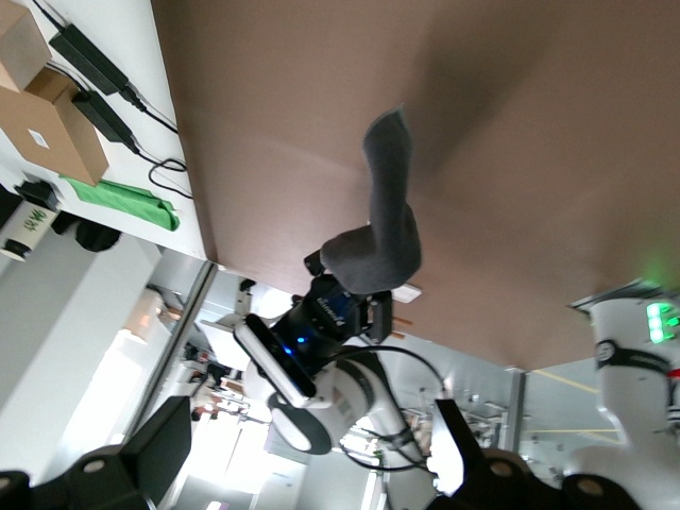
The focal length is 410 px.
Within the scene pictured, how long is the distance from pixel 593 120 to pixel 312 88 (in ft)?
1.231

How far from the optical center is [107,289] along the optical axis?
2.698 m

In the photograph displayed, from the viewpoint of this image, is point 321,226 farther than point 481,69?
Yes

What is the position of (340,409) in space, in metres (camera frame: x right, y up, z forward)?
(-0.003, -0.209, 0.561)

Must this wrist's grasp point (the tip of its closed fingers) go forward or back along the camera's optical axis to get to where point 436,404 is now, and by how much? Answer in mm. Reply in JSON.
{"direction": "back", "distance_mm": 21}

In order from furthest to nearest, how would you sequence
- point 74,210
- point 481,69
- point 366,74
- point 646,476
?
1. point 74,210
2. point 646,476
3. point 366,74
4. point 481,69

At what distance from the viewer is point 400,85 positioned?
0.548m

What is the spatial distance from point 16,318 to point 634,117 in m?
2.770

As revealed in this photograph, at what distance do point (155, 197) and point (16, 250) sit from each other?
539 mm

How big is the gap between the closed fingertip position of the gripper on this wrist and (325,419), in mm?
417

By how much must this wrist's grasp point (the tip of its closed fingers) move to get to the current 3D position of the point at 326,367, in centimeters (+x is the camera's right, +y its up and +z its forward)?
(-1.0, -8.4, 37.1)

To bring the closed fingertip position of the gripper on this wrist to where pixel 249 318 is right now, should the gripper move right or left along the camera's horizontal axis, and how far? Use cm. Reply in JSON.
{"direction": "left", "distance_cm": 10.2}

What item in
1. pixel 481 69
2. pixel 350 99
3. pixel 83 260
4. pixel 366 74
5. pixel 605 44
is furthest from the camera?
pixel 83 260

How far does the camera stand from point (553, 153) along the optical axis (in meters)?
0.573

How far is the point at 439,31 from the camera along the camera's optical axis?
46.7 centimetres

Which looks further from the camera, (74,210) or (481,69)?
(74,210)

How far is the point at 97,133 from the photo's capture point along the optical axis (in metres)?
0.879

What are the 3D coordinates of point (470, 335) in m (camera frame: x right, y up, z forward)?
(0.398, -0.246, 1.284)

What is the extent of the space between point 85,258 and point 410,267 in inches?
99.02

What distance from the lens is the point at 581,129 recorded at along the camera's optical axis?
525 millimetres

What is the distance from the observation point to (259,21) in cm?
52.4

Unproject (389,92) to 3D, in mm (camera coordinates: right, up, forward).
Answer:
(64, 225, 564)

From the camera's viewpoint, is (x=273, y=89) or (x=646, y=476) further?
(x=646, y=476)

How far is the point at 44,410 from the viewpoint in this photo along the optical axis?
245.0cm

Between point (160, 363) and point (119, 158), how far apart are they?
61.2cm

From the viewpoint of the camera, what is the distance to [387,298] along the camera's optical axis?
55.4 cm

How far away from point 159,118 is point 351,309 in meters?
0.544
